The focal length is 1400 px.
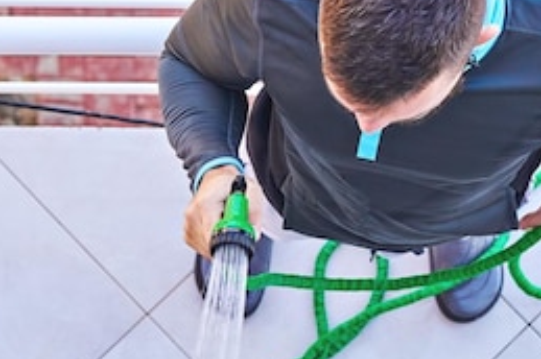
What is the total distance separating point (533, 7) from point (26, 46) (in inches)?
26.5

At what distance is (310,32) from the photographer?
59.9 inches

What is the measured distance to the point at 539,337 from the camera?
2.63m

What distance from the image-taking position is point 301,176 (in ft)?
6.11

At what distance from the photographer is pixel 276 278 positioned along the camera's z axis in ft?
7.29

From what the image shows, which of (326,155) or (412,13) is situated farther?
(326,155)

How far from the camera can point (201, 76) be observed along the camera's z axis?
1.81 m

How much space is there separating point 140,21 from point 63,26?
0.10 meters

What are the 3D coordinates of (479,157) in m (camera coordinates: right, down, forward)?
(0.24, -0.02, 1.64)

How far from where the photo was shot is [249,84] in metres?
1.80

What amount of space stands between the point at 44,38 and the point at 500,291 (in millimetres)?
1150

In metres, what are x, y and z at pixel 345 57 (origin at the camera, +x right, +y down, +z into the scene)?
(0.07, -0.12, 1.34)

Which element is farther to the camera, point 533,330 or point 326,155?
point 533,330

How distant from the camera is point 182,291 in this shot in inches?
104

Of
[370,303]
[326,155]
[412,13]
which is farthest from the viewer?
[370,303]

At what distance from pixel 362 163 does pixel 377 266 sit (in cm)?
92

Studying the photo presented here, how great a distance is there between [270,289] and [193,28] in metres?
0.96

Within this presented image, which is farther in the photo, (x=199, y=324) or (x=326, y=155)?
(x=199, y=324)

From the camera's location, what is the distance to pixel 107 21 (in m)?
1.84

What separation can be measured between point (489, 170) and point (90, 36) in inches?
21.4

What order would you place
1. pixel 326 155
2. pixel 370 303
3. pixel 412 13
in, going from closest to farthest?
1. pixel 412 13
2. pixel 326 155
3. pixel 370 303

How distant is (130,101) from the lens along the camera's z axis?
432cm

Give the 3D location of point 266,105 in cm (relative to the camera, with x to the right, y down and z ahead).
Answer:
(-1, -10, 192)
